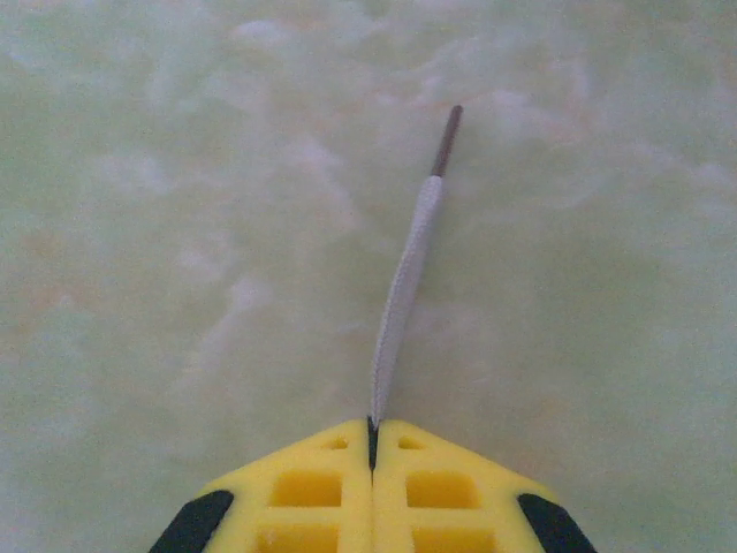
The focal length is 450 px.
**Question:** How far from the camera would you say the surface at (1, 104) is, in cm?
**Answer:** 11.2 cm.

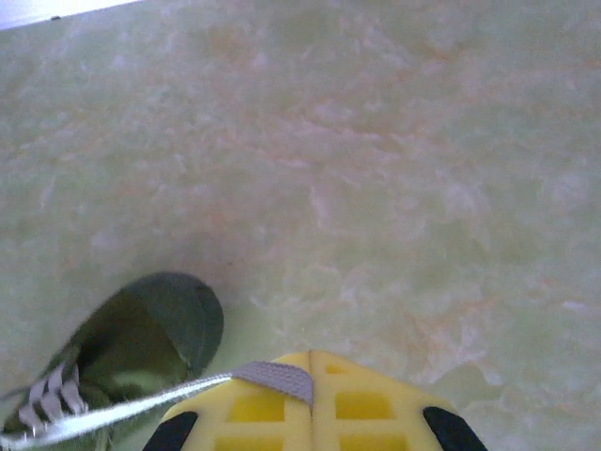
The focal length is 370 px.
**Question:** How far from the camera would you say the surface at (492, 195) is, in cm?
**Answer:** 29.2 cm.

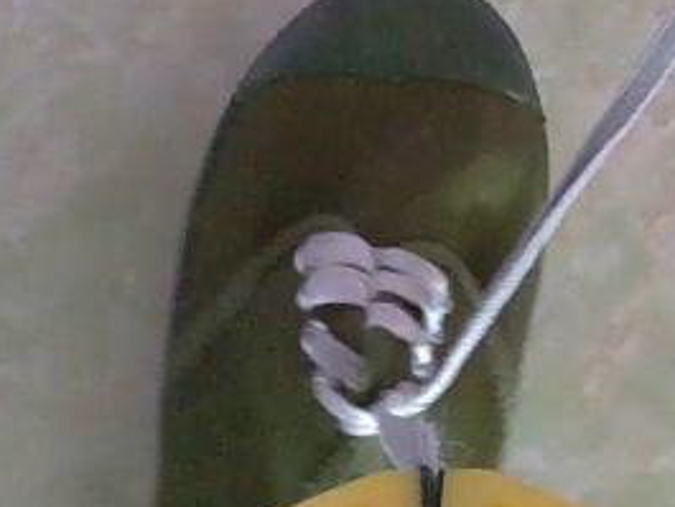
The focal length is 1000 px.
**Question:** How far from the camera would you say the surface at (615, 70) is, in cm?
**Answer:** 37.0 cm.

